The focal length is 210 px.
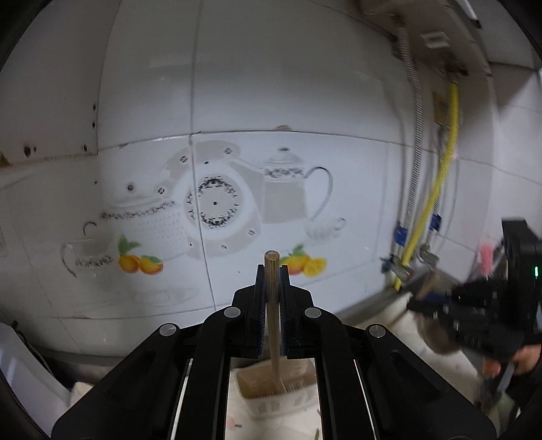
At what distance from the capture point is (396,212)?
391 mm

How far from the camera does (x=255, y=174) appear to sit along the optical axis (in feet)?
0.851

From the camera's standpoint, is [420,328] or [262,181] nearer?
[262,181]

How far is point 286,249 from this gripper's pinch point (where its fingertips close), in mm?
183

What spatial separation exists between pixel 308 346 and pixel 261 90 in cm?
26.6

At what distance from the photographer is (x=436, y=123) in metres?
0.380

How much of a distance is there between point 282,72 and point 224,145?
5.07 inches

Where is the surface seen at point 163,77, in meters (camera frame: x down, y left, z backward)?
(-0.167, 0.129, -0.178)

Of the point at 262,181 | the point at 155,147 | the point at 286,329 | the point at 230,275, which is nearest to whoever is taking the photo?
the point at 286,329

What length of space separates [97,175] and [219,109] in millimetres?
171

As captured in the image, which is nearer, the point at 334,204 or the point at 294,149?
the point at 294,149

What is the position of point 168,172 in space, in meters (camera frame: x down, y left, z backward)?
(-0.054, 0.122, -0.218)

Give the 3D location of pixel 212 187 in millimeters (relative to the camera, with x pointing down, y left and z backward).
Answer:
(-38, 73, -244)

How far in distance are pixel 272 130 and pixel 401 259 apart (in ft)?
1.243

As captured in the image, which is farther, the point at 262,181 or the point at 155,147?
the point at 262,181

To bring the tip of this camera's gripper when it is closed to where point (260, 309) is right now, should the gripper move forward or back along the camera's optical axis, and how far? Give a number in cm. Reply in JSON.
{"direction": "back", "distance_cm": 4.8}

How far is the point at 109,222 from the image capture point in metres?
0.204

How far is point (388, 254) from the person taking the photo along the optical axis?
424 millimetres

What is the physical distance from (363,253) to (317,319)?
35.8 cm

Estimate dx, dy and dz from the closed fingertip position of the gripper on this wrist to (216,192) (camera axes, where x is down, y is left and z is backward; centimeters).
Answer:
(-6.7, 6.9, -11.7)

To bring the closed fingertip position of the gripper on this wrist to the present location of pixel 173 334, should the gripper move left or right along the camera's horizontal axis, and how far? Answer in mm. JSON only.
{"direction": "left", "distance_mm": 35}

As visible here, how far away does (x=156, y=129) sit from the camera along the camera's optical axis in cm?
19.7

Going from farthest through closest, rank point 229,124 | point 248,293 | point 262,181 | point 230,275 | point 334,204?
point 334,204 > point 230,275 > point 262,181 > point 229,124 > point 248,293

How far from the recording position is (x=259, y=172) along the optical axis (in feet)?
0.853

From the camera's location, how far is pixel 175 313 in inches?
10.85

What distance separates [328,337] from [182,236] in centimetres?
23.1

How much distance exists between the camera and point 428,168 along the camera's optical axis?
1.326 ft
